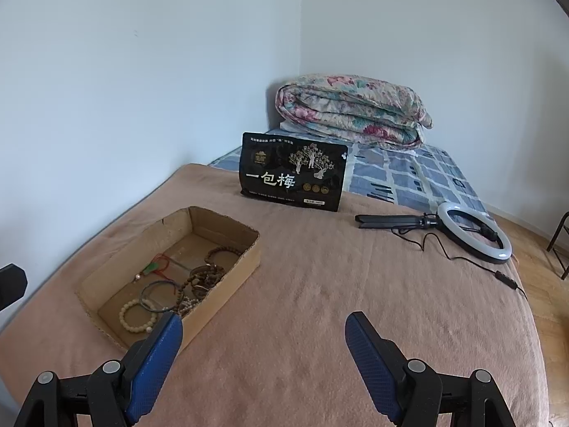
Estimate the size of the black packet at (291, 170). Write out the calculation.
Real span ≈ 22.9 cm
Edge pixels: (239, 163), (343, 178)
Apparent span = sqrt((343 - 239)^2 + (178 - 163)^2) = 105 px
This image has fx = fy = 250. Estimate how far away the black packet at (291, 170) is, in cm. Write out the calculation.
Depth = focal length * real span / apparent span = 250 * 22.9 / 105 = 54.5 cm
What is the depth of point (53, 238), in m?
0.380
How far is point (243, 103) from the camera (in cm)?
89.9
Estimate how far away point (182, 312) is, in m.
0.330
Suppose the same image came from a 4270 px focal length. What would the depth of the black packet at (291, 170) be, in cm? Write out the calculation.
Depth = focal length * real span / apparent span = 4270 * 22.9 / 105 = 931.3 cm
